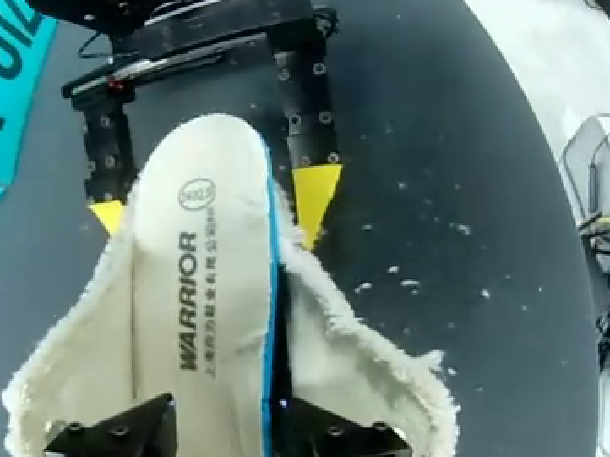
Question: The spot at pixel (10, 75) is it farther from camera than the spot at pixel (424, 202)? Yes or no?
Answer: yes

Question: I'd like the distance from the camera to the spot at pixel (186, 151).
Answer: It's 5.8 inches away.

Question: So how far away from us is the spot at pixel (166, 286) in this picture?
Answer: Roughly 4.8 inches from the viewpoint.

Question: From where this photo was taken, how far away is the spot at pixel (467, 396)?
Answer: Estimated at 5.4 inches.

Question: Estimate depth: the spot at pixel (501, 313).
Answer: 5.8 inches, roughly.

